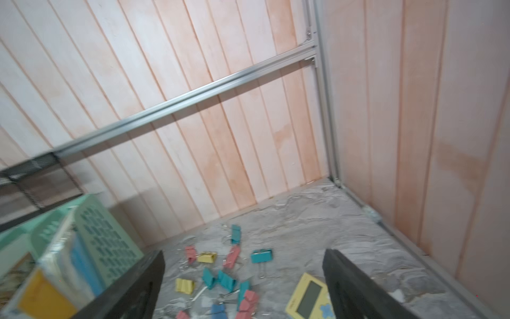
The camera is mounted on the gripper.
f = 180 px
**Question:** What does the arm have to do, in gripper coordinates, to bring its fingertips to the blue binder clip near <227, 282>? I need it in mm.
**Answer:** Using the gripper's own axes, the move from the fingertips to the blue binder clip near <227, 282> is 42 millimeters to the left, 331 millimeters down and 181 millimeters forward.

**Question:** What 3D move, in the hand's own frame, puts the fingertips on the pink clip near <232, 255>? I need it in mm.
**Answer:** The fingertips will meet the pink clip near <232, 255> after a gripper-frame move of 34 millimeters to the left, 326 millimeters down and 242 millimeters forward.

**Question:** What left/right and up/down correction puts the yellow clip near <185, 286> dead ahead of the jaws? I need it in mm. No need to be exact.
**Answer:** To point right at the yellow clip near <185, 286>, I need to shift 147 millimeters to the left and 365 millimeters down.

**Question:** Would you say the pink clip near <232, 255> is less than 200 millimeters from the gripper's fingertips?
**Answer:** No.

